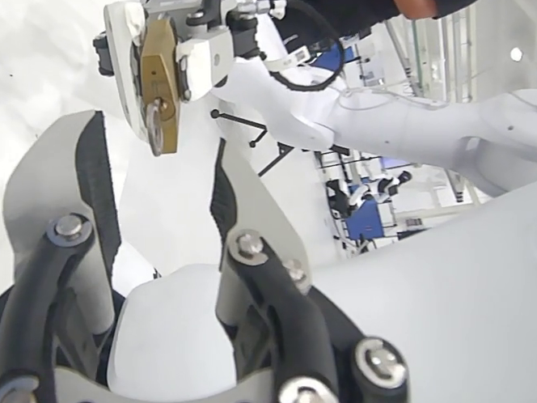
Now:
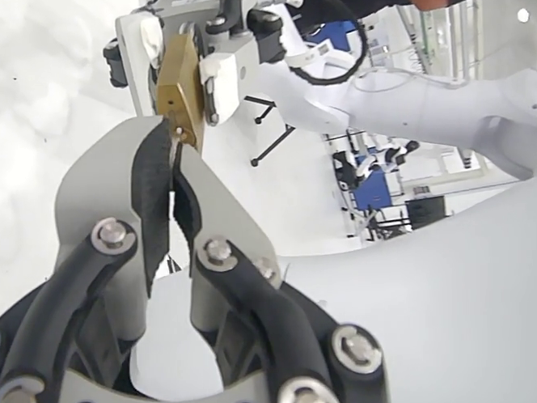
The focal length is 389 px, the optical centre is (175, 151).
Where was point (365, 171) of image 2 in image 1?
[357, 200]
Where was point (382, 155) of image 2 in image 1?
[375, 185]
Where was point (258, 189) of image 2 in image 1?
hidden
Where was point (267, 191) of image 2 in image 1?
hidden
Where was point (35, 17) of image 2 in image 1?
[35, 20]
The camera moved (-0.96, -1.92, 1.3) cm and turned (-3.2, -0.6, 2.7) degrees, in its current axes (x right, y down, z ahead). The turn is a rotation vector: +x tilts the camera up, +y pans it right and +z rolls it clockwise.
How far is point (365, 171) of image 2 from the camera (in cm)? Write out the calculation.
In image 1: (357, 200)
Lens distortion: small
With the camera's turn undone = (357, 200) rotated by (3.2, 0.6, -2.7) degrees = (363, 170)
Parallax in x = 363 - 365 = -2 px, too small to triangulate
Estimated depth ≈ 532.1 cm
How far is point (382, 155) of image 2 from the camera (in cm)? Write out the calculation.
In image 1: (375, 185)
Lens distortion: small
With the camera's turn undone = (375, 185) rotated by (3.2, 0.6, -2.7) degrees = (381, 154)
Parallax in x = 381 - 382 = -1 px, too small to triangulate
Estimated depth ≈ 536.3 cm
